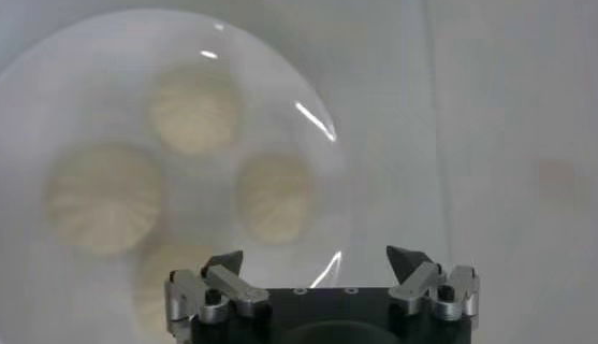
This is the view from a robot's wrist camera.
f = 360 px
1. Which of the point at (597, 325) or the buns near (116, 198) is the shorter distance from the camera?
The nearer one is the buns near (116, 198).
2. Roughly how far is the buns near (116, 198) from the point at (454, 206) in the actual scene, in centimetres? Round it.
approx 39cm
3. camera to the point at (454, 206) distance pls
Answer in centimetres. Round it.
About 46cm.
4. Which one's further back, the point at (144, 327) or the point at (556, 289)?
The point at (556, 289).
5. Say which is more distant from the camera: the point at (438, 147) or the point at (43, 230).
That would be the point at (438, 147).
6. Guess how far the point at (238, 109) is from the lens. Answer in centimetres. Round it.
I'd estimate 32cm.
